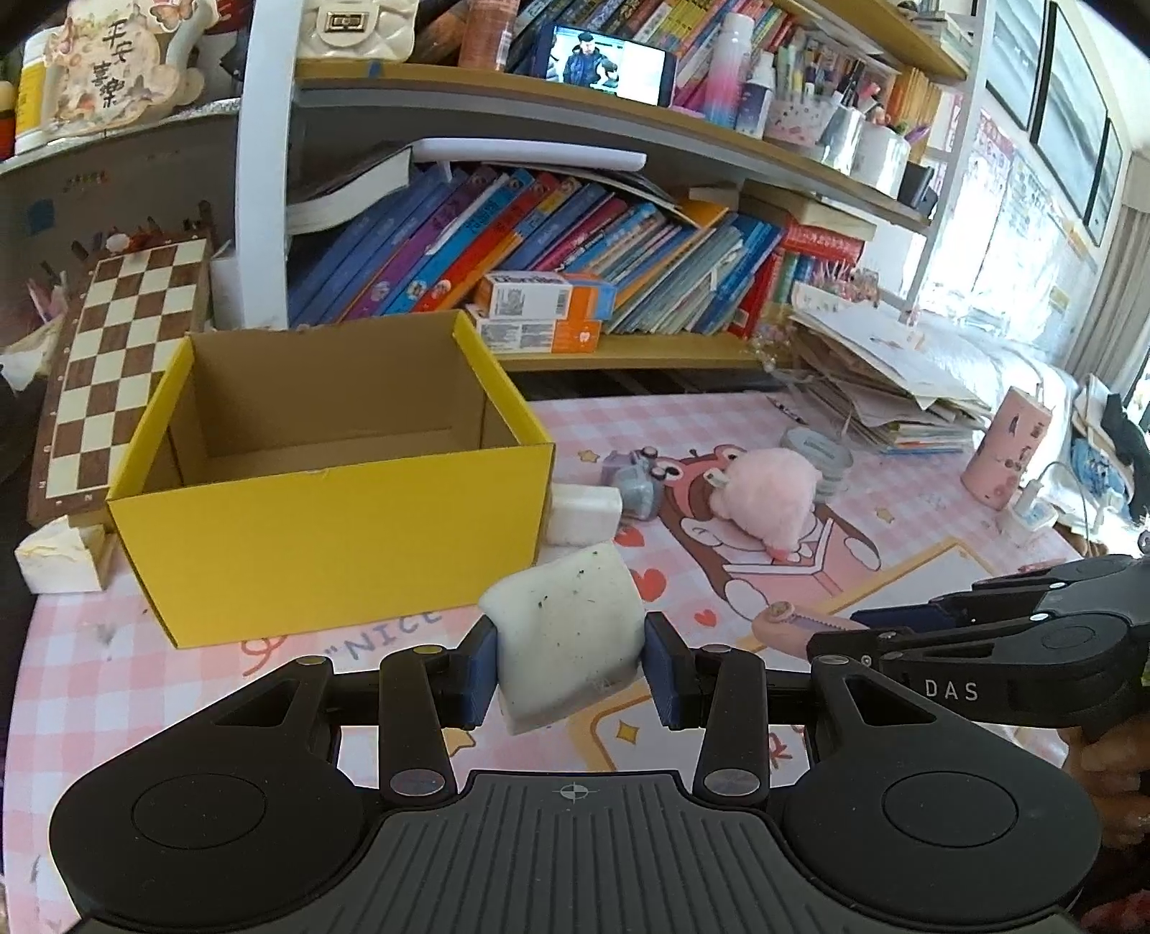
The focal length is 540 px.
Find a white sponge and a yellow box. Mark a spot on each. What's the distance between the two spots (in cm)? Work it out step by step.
White sponge: at (568, 636), depth ~ 14.6 cm
Yellow box: at (324, 532), depth ~ 25.4 cm
Gap in the image plane ~ 12.9 cm
Depth gap = 25.4 - 14.6 = 10.8 cm
Total distance = sqrt(gap in the image plane**2 + depth gap**2) = sqrt(12.9**2 + 10.8**2) = 16.8 cm
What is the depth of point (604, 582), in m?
0.157
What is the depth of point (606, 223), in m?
0.561
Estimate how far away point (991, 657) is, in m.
0.115
